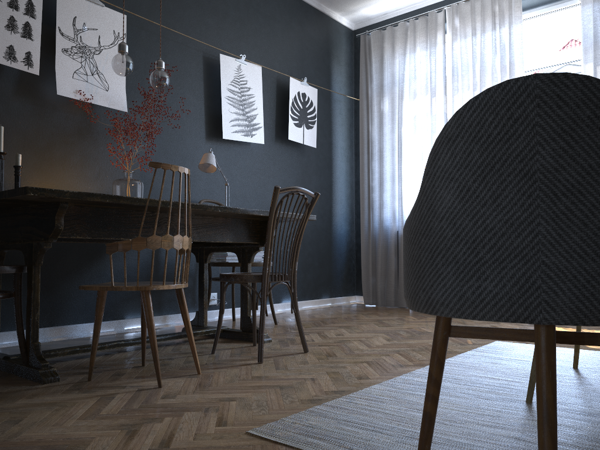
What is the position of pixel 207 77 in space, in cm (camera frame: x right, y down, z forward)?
(-72, -121, 403)

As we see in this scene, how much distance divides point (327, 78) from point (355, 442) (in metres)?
4.44

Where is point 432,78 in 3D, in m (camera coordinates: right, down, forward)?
(1.23, -1.44, 4.81)

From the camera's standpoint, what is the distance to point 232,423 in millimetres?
1507

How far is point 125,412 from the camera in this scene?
1613 millimetres

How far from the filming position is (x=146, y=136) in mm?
3589

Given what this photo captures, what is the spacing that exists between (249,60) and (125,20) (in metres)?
1.23

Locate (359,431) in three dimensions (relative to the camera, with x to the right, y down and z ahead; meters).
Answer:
(0.16, 0.54, 1.42)

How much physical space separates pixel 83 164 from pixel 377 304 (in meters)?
3.05

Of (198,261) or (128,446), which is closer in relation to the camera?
(128,446)

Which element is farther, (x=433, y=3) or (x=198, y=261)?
(x=433, y=3)

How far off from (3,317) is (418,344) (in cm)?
229

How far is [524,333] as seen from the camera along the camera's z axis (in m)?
1.18

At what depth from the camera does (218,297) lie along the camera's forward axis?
4.05 meters

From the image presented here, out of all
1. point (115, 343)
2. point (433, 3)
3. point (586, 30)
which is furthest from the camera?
point (433, 3)

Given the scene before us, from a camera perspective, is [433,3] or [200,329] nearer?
[200,329]

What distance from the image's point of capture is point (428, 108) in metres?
4.90

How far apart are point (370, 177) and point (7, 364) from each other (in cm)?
380

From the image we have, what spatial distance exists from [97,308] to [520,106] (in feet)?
5.60

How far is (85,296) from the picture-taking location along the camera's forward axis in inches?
126

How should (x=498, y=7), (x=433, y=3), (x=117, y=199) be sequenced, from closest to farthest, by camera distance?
(x=117, y=199)
(x=498, y=7)
(x=433, y=3)

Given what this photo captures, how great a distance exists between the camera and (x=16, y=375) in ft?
6.96

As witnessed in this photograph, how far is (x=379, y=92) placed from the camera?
5.19 m
